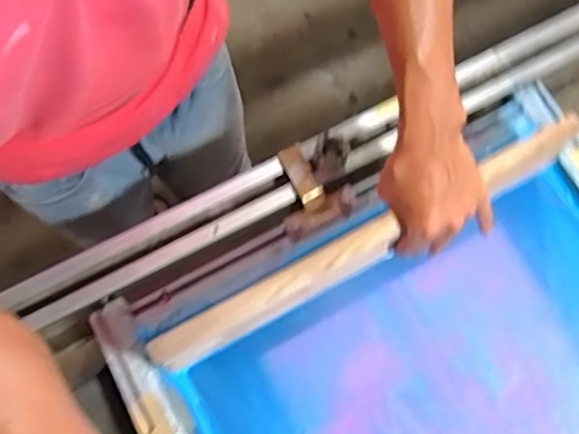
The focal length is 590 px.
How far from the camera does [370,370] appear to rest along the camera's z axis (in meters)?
0.634

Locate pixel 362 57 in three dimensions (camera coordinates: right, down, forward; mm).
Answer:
(188, -410, 1498)

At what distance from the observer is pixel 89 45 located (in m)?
0.380

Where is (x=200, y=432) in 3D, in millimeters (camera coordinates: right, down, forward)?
(-89, 218, 598)

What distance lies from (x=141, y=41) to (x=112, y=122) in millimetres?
146

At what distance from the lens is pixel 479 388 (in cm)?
62.8

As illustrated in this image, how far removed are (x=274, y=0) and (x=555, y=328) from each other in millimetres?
1165

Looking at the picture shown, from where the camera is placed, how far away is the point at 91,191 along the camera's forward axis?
0.704 meters

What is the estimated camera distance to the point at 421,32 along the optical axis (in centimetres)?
46.6

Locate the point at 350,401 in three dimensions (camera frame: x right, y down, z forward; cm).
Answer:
(6.5, 19.6, 62.3)

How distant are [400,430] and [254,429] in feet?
0.497

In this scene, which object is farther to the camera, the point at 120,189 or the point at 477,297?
the point at 120,189

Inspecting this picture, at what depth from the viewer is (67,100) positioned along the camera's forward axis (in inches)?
17.47

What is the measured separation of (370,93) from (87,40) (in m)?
1.171

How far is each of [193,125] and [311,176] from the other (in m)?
0.188

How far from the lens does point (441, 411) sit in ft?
2.038

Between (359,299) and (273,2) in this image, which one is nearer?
(359,299)

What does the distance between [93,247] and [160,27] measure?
0.296 m

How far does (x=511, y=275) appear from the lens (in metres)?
0.655

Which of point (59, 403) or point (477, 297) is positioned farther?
point (477, 297)

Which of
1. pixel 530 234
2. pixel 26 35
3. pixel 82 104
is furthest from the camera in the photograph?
pixel 530 234

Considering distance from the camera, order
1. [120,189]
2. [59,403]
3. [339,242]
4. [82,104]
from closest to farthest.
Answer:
1. [59,403]
2. [82,104]
3. [339,242]
4. [120,189]

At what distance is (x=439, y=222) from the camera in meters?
0.519
